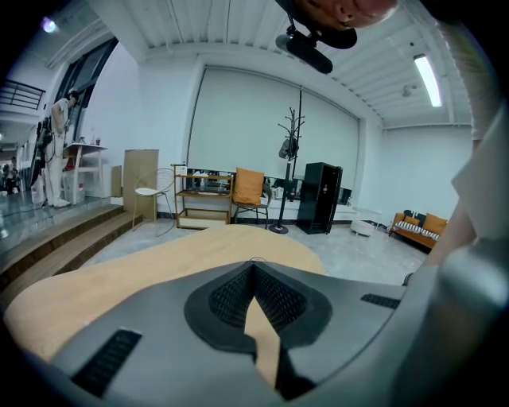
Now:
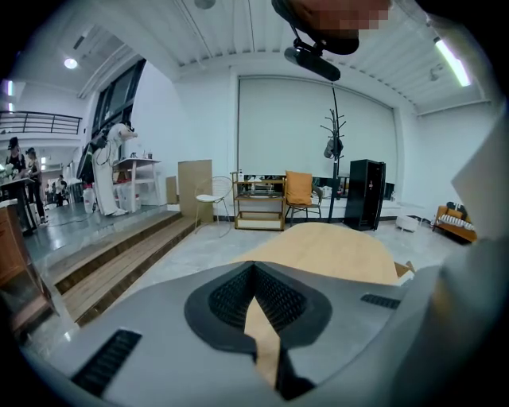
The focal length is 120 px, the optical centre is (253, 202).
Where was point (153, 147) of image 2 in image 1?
[104, 133]
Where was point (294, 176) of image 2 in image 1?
[244, 173]
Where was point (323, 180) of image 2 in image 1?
[279, 181]
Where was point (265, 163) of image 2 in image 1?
[216, 158]
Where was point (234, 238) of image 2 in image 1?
[172, 238]
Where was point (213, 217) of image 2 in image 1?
[157, 213]
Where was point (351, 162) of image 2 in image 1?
[307, 165]
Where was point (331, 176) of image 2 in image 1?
[283, 176]
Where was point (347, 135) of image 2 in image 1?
[307, 138]
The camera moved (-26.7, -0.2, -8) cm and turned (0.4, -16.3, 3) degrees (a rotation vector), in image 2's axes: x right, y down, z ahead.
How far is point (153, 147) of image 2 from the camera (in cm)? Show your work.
Match in image 1: (104, 133)
Lens distortion: too large to triangulate
Depth ≈ 167.1 cm
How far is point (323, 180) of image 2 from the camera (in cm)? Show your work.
Match in image 1: (279, 181)
Lens distortion: too large to triangulate
Depth ≈ 185.7 cm
